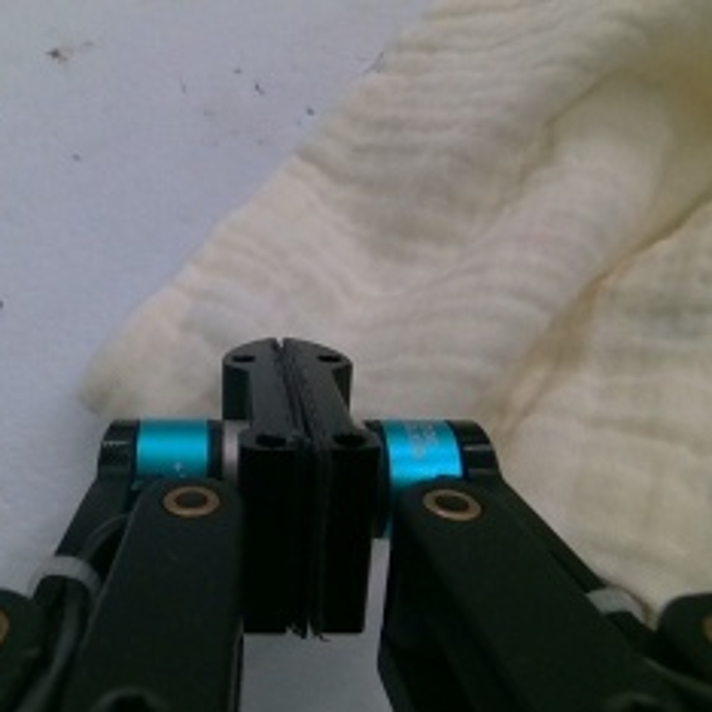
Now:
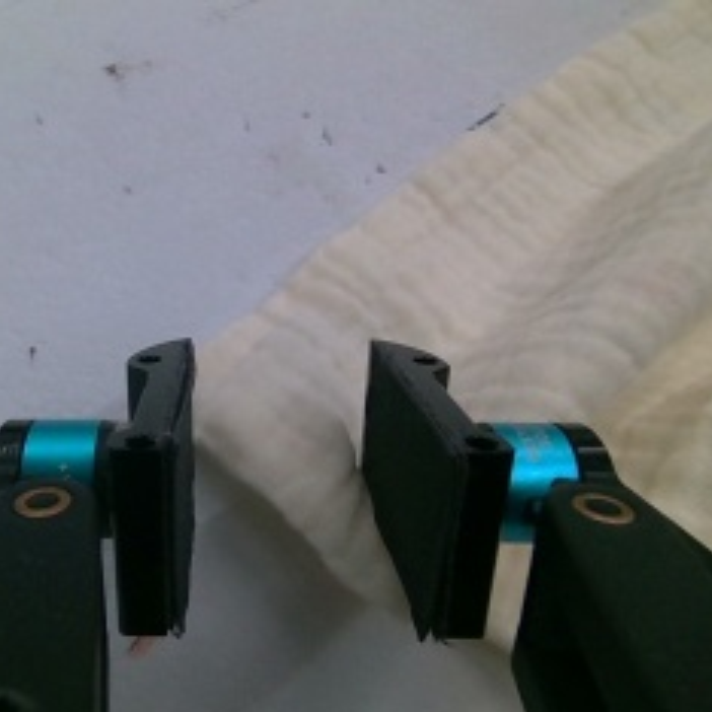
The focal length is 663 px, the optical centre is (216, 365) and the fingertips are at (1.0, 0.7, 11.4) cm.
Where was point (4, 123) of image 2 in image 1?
out of view
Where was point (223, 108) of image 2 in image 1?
[160, 74]
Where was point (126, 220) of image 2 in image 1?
[76, 184]
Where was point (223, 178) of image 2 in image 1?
[164, 136]
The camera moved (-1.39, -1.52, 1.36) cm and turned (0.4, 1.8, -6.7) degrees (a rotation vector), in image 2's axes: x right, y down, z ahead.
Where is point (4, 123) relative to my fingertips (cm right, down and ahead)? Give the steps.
In image 1: out of view, so can't triangulate
Depth ≈ 16.1 cm
Right of the camera = (x - centre x) * depth / focal length = (4 - 216) * 16.1 / 663 = -5.1 cm
Down from the camera = (y - centre y) * depth / focal length = (123 - 365) * 16.1 / 663 = -5.9 cm
Offset = (right, down, depth) - fingertips = (-5.1, -5.9, 16.1) - (1.0, 0.7, 11.4) = (-6.1, -6.6, 4.7) cm
Is that point where the fingertips would close? no
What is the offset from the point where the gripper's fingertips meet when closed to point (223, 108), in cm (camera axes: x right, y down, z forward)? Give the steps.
In image 1: (160, 74)
Lens distortion: small
Without the rotation = (160, 74) rotated by (-0.4, -1.8, 6.7) degrees = (173, 73)
Parallax in x = 173 - 223 = -50 px
Pixels from centre = 173 - 216 = -43 px
Depth = (focal length * move right - pixels from centre * move ahead) / parallax = (663 * (-1.39) - (-43) * 1.36) / (-50) = (-921.57 - (-58.48)) / (-50) = -863.09 / (-50) = 17.3 cm
Right of the camera = (x - centre x) * depth / focal length = (223 - 216) * 17.3 / 663 = 0.2 cm
Down from the camera = (y - centre y) * depth / focal length = (108 - 365) * 17.3 / 663 = -6.7 cm
Offset = (right, down, depth) - fingertips = (0.2, -6.7, 17.3) - (1.0, 0.7, 11.4) = (-0.8, -7.4, 5.9) cm
Is that point where the fingertips would close? no
